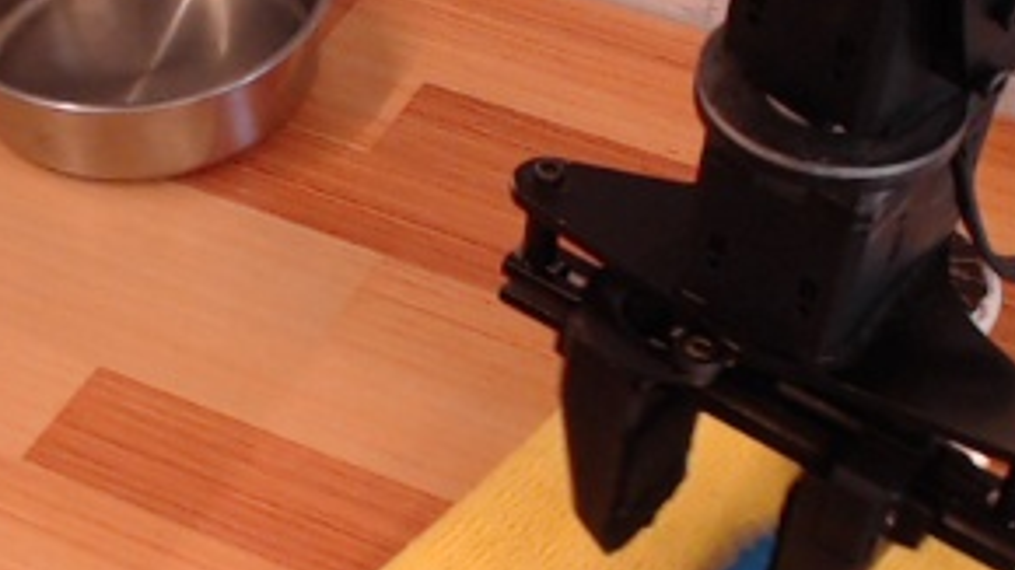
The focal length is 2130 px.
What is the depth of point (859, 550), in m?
0.344
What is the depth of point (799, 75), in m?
0.302
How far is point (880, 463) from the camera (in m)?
0.339
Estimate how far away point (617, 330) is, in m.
0.358
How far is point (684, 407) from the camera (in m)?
0.385
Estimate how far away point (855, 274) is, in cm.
31.9
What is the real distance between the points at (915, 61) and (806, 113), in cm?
1.8
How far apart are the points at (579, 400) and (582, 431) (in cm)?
0.7
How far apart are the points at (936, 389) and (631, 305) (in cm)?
5.5
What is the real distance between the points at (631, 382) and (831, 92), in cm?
7.6
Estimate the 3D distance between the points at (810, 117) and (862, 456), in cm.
6.4
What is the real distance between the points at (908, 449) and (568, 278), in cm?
6.8
